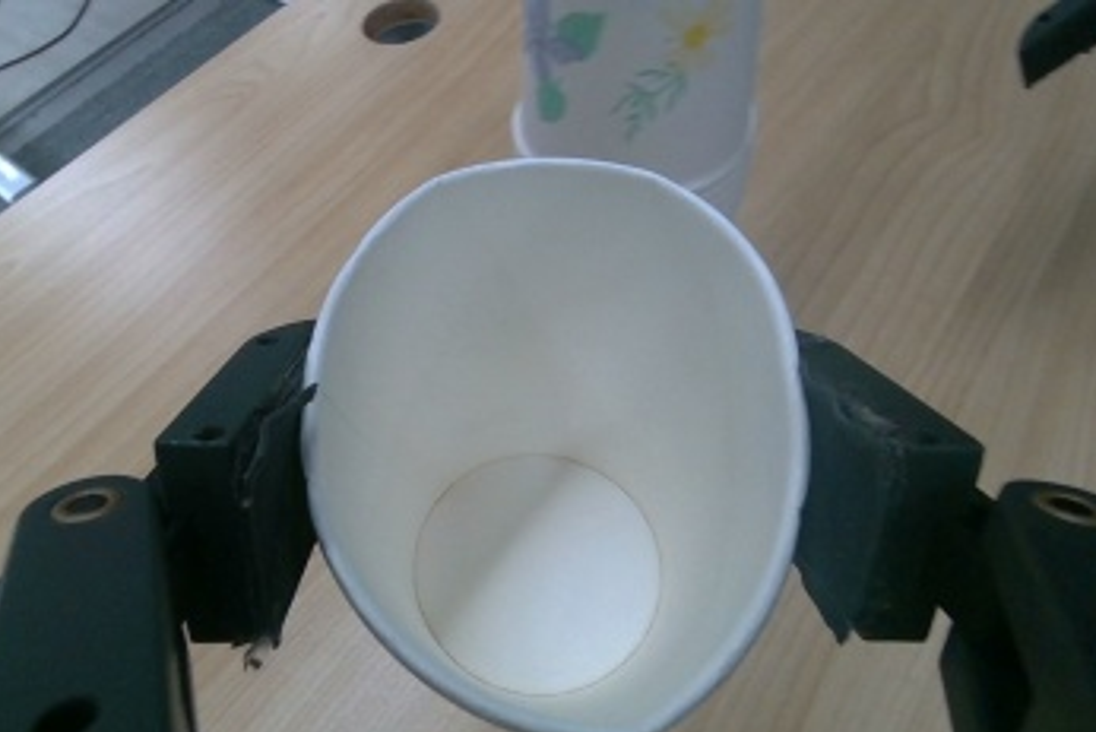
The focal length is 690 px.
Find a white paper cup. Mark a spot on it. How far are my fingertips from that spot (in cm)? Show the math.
Where the fingertips would meet: at (555, 392), depth: about 11.2 cm
White paper cup: at (635, 64), depth: about 16.2 cm
Forward = object depth - fingertip depth = 16.2 - 11.2 = 5.0 cm
Right of the fingertips: about 2.4 cm
Down from the fingertips: about -7.7 cm
Total distance = sqrt(forward^2 + right^2 + down^2) = sqrt(5.0^2 + 2.4^2 + (-7.7)^2) = 9.5 cm
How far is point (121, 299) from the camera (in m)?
0.330
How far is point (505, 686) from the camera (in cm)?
11.4
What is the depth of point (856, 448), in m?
0.076
